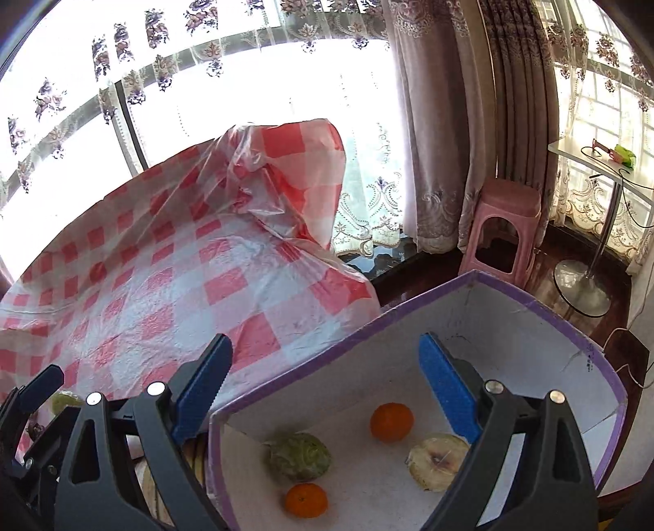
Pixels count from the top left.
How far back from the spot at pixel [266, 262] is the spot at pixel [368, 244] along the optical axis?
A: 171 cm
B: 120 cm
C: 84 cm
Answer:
C: 84 cm
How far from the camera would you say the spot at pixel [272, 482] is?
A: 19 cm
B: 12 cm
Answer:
A: 19 cm
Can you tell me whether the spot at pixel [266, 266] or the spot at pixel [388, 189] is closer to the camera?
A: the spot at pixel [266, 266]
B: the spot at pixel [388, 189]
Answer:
A: the spot at pixel [266, 266]
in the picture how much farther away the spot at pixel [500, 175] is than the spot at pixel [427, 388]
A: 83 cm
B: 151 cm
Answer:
A: 83 cm
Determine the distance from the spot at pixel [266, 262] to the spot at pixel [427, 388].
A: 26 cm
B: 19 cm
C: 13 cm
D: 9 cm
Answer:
A: 26 cm
